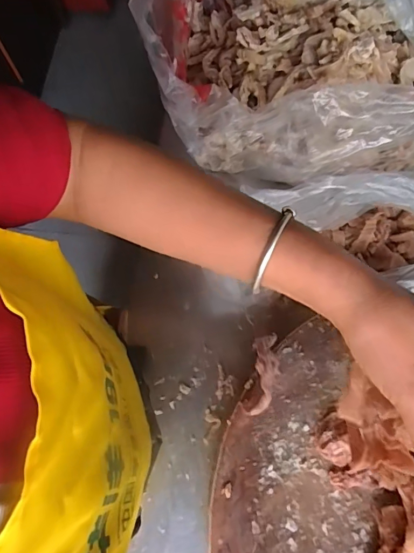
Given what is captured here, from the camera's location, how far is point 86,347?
278mm

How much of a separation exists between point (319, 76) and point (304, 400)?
0.398 meters

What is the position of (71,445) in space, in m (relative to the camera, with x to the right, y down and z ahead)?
(-0.069, 0.083, 0.227)

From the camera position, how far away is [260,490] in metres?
0.451

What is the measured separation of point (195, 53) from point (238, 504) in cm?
60.9

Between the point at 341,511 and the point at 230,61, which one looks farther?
the point at 230,61

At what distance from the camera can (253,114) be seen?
1.740ft

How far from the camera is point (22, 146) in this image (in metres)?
0.239

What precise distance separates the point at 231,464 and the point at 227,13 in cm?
63.5

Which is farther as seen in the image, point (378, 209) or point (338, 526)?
point (378, 209)

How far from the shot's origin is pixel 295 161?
56.2 centimetres

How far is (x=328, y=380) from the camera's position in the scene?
0.478 metres

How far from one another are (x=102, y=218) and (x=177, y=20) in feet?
1.286

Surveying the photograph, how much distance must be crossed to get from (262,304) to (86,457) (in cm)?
35.7

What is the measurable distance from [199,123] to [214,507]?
1.451 ft

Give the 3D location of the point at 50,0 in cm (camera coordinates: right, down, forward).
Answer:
(-59.8, -105.6, 145.1)

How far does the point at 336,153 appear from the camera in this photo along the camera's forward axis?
0.527 meters

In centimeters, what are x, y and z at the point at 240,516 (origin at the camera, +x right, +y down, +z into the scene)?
(3.1, 22.5, 44.8)

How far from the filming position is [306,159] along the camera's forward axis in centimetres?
55.1

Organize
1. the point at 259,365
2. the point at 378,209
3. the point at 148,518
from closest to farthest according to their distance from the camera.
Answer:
the point at 259,365 → the point at 148,518 → the point at 378,209

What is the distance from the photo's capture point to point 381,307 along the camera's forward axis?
0.239 meters

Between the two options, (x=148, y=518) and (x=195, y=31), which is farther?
(x=195, y=31)

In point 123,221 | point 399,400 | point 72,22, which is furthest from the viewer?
point 72,22
